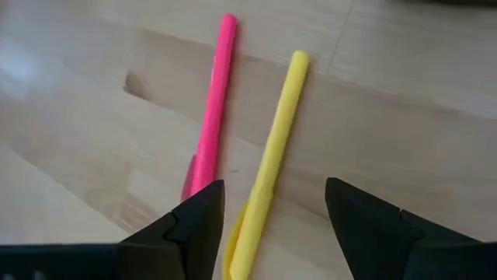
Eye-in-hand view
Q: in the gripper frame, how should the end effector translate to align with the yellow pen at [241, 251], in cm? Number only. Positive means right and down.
[-2, 5]
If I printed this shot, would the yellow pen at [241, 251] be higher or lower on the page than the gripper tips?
lower
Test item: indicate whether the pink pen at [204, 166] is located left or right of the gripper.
left
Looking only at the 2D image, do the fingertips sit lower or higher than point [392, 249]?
higher
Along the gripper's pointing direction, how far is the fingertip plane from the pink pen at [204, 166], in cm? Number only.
4
